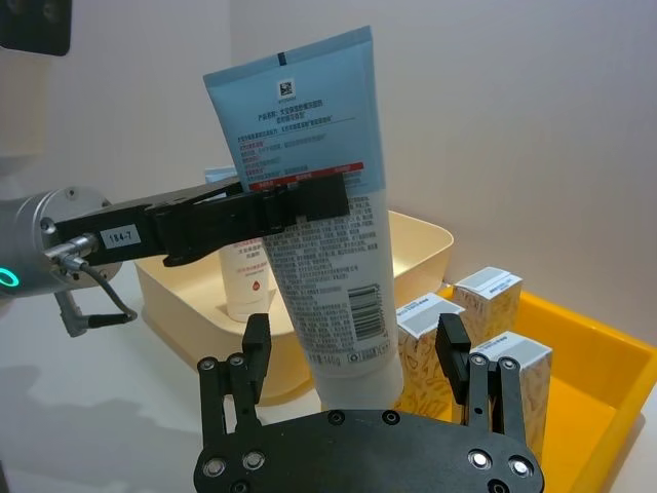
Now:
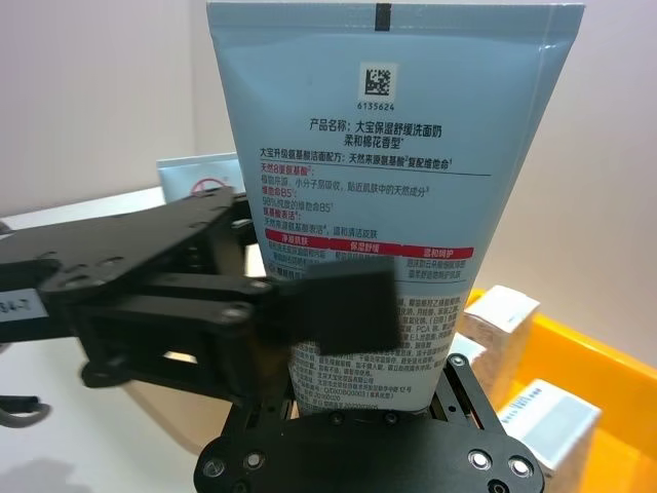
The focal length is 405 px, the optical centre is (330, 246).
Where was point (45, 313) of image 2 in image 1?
[139, 240]
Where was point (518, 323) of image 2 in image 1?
[499, 293]
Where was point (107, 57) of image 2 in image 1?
[163, 92]
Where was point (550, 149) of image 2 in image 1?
[539, 151]
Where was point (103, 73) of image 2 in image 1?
[159, 106]
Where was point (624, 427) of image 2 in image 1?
[606, 390]
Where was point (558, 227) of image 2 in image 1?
[551, 220]
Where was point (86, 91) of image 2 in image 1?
[146, 122]
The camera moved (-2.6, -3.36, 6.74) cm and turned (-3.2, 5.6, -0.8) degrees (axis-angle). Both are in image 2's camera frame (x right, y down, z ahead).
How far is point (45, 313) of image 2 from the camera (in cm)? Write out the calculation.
In image 1: (139, 240)
Lens distortion: small
With the camera's turn undone = (139, 240) rotated by (3.2, -5.6, 0.8) degrees = (88, 213)
Disparity in y = 213 - 313 = -100 px
Pixels from centre = 213 - 246 = -33 px
Depth = (focal length * move down - pixels from centre * move ahead) / disparity = (405 * (-3.36) - (-33) * 6.74) / (-100) = (-1360.8 - (-222.42)) / (-100) = -1138.38 / (-100) = 11.4 cm
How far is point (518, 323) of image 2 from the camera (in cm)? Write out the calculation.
In image 1: (499, 293)
Lens distortion: small
With the camera's turn undone = (499, 293) rotated by (3.2, -5.6, 0.8) degrees = (453, 271)
Disparity in x = 453 - 518 = -65 px
Pixels from centre = 453 - 330 = 123 px
Depth = (focal length * move right - pixels from centre * move ahead) / disparity = (405 * (-2.6) - 123 * 6.74) / (-65) = (-1053 - 829.02) / (-65) = -1882.02 / (-65) = 29.0 cm
